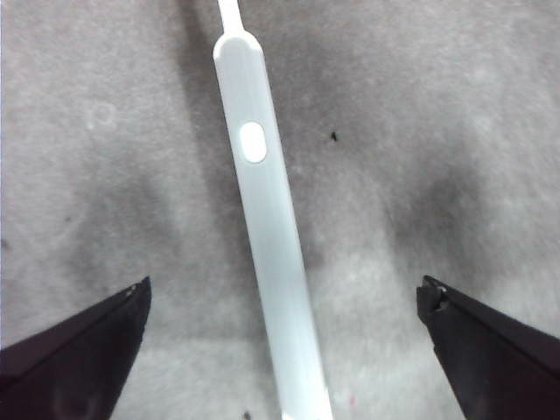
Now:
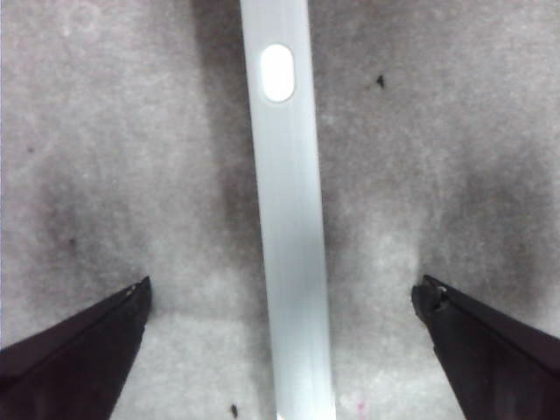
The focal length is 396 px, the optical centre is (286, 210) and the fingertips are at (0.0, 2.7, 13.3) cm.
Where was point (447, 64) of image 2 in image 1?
[383, 117]
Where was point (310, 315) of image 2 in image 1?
[298, 323]
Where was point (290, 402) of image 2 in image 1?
[291, 400]
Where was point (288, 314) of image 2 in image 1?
[280, 321]
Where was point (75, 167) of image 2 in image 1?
[104, 229]
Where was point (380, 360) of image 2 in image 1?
[362, 359]
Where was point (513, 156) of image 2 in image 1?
[444, 180]
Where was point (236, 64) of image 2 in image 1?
[222, 136]
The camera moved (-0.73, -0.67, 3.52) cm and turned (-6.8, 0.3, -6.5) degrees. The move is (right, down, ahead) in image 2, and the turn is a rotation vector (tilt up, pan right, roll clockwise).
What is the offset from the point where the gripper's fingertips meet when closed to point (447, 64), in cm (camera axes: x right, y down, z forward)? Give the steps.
Match in image 1: (383, 117)
Lens distortion: small
With the camera's turn undone = (383, 117) rotated by (6.8, -0.3, 6.5) degrees = (397, 78)
Disparity in x = 397 - 447 = -50 px
Pixels from centre = 397 - 286 = 111 px
Depth = (focal length * move right - pixels from centre * move ahead) / disparity = (396 * (-0.73) - 111 * 3.52) / (-50) = (-289.08 - 390.72) / (-50) = -679.8 / (-50) = 13.6 cm
Right of the camera = (x - centre x) * depth / focal length = (447 - 286) * 13.6 / 396 = 5.5 cm
Down from the camera = (y - centre y) * depth / focal length = (64 - 210) * 13.6 / 396 = -5.0 cm
From the fingertips = (right, down, depth) - fingertips = (5.5, -5.0, 13.6) - (0.0, 2.7, 13.3) = (5.5, -7.7, 0.3) cm
Between the fingers? no
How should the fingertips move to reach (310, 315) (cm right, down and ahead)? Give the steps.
Match in image 1: (298, 323)
Lens distortion: small
With the camera's turn undone = (298, 323) rotated by (6.8, -0.3, 6.5) degrees = (286, 274)
Disparity in y = 274 - 315 = -41 px
Pixels from centre = 274 - 210 = 64 px
Depth = (focal length * move down - pixels from centre * move ahead) / disparity = (396 * (-0.67) - 64 * 3.52) / (-41) = (-265.32 - 225.28) / (-41) = -490.6 / (-41) = 12.0 cm
Right of the camera = (x - centre x) * depth / focal length = (310 - 286) * 12.0 / 396 = 0.7 cm
Down from the camera = (y - centre y) * depth / focal length = (315 - 210) * 12.0 / 396 = 3.2 cm
From the fingertips = (right, down, depth) - fingertips = (0.7, 3.2, 12.0) - (0.0, 2.7, 13.3) = (0.7, 0.5, -1.3) cm
Between the fingers? yes
